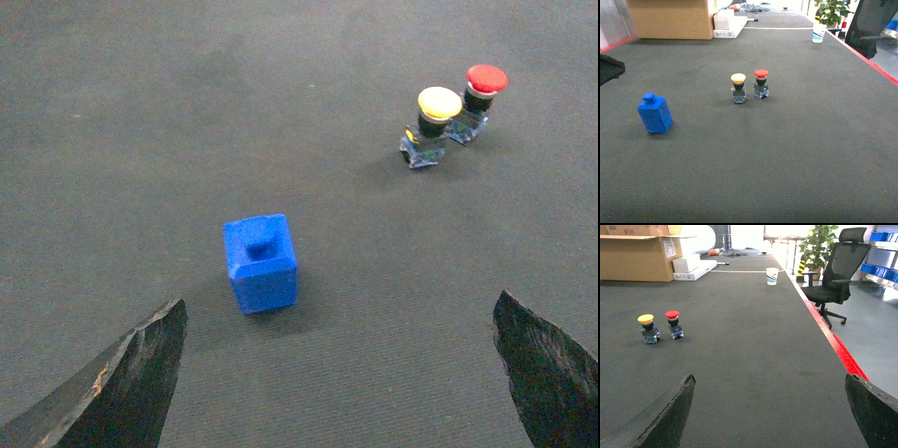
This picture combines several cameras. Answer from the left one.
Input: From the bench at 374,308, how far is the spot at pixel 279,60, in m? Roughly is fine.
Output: around 0.38 m
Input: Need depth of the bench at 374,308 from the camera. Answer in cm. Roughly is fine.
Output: around 31 cm
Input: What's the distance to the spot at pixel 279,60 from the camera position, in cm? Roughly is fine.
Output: around 52 cm
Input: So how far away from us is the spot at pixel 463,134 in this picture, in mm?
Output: around 410 mm
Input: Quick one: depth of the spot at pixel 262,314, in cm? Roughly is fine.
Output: around 30 cm
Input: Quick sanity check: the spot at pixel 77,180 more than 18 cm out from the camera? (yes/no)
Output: yes
